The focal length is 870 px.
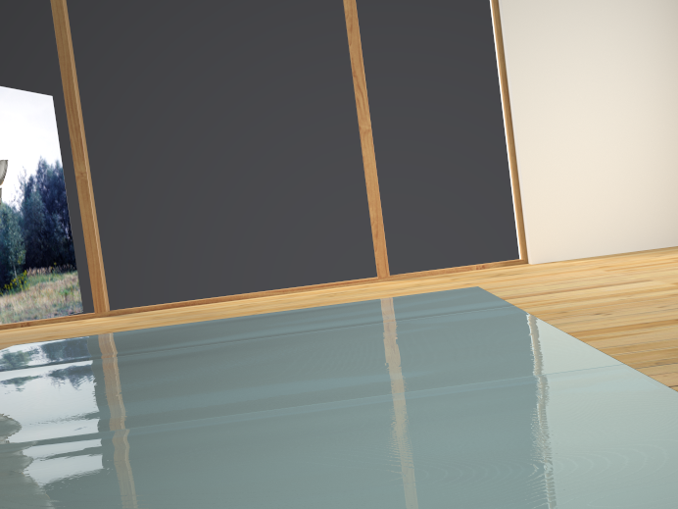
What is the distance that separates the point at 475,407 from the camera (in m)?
1.76

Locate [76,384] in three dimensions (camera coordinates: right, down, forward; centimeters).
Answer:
(-84, 42, 284)

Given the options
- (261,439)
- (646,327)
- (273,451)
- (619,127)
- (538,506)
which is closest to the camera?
(538,506)

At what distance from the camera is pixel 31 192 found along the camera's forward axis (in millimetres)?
5839

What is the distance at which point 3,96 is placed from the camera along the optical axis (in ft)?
19.1

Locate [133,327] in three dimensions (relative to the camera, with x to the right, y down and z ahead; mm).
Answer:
(-1103, 392, 4756)

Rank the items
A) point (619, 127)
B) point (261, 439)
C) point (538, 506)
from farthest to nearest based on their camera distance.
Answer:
point (619, 127) > point (261, 439) > point (538, 506)

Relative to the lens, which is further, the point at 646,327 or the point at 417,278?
the point at 417,278

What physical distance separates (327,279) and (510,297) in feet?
7.24

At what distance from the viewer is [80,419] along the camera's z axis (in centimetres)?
222

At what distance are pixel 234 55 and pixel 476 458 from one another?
15.6 feet

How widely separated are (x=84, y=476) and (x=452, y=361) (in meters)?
1.06

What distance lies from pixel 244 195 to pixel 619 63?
2.60m

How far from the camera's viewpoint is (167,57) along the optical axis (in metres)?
5.79

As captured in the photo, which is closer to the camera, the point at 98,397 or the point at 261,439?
the point at 261,439

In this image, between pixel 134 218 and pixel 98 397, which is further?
pixel 134 218

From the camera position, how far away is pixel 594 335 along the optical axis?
2450mm

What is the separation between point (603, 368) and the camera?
1.97 metres

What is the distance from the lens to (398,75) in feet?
18.9

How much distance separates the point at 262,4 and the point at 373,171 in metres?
1.31

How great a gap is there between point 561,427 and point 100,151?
4829 millimetres

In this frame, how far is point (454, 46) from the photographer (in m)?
5.74

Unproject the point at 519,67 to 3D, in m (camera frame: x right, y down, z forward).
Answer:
(1.17, -1.21, 5.58)
